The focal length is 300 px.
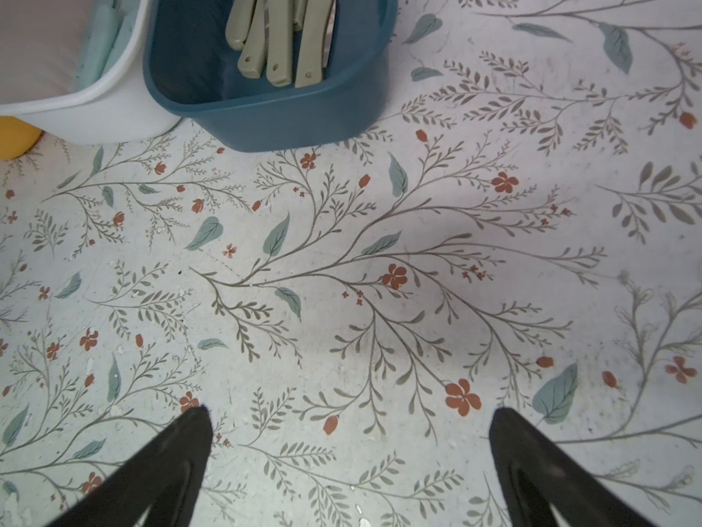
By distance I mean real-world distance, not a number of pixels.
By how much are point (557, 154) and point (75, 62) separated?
1.459 feet

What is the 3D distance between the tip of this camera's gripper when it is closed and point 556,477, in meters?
0.054

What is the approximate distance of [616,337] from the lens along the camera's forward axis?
16.5cm

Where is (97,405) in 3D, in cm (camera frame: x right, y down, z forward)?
(-19.4, 10.1, 22.6)

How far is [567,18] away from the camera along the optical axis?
0.207 metres

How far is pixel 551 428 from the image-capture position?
0.534 ft

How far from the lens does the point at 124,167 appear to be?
0.270 metres

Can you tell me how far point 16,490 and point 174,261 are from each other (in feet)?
0.646

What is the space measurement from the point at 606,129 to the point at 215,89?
0.289 meters

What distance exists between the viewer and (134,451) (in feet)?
0.696

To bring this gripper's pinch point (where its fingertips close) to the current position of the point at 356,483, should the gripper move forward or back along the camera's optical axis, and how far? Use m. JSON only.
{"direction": "forward", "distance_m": 0.082}

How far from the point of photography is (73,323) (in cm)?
24.6

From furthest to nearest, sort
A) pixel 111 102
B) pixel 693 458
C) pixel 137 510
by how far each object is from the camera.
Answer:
pixel 111 102 > pixel 693 458 > pixel 137 510

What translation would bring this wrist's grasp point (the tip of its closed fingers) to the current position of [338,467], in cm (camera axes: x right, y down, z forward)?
(-0.8, 6.6, 8.6)

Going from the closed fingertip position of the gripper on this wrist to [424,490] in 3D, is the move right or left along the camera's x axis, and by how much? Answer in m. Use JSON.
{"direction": "right", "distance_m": 0.041}

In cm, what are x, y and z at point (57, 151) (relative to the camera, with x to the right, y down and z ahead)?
(-29.5, -10.5, 29.4)

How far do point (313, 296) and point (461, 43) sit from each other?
207 millimetres

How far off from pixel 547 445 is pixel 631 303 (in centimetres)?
14.2

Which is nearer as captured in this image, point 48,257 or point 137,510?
point 137,510

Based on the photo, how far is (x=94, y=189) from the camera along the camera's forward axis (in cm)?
27.2

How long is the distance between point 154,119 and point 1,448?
27.4 centimetres

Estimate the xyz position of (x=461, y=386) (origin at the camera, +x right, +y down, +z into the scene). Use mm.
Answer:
(66, 68, 176)

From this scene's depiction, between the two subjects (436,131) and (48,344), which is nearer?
(436,131)

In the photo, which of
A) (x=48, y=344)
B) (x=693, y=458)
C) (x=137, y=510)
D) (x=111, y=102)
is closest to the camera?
(x=137, y=510)

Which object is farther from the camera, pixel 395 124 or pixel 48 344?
pixel 48 344

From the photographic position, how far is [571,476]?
67mm

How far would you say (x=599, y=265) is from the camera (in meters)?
0.173
